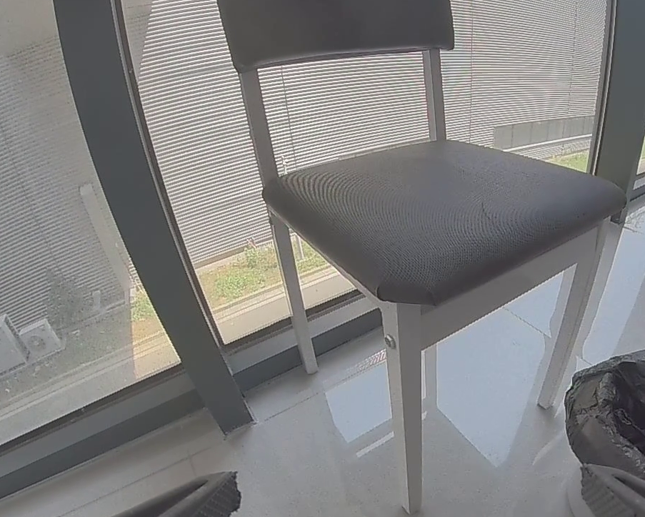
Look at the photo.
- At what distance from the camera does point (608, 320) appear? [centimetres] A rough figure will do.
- Roughly 75 centimetres.
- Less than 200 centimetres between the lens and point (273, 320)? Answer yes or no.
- Yes.
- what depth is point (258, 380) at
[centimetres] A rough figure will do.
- Roughly 77 centimetres.
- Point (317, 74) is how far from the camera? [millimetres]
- Roughly 636 millimetres.
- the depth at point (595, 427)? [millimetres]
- Roughly 319 millimetres.
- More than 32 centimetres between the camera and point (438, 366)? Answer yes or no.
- Yes.
